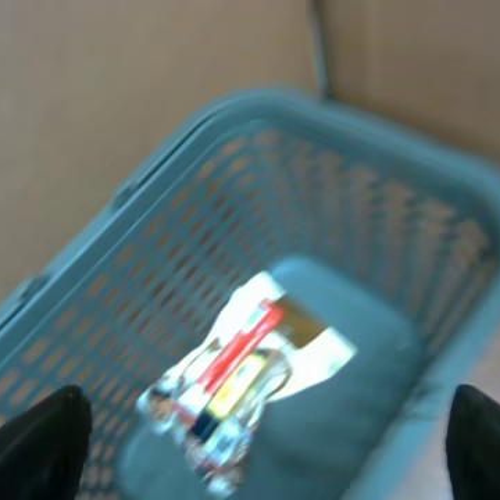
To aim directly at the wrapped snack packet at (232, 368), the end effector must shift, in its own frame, down.
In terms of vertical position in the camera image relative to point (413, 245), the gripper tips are further down.
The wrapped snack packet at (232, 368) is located 42.1 centimeters from the end effector's fingertips.
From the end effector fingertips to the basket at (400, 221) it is 34.0 centimeters.
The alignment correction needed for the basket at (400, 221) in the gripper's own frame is 12.3 centimeters to the right and 8.2 centimeters down.
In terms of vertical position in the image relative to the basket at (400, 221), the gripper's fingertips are further down.
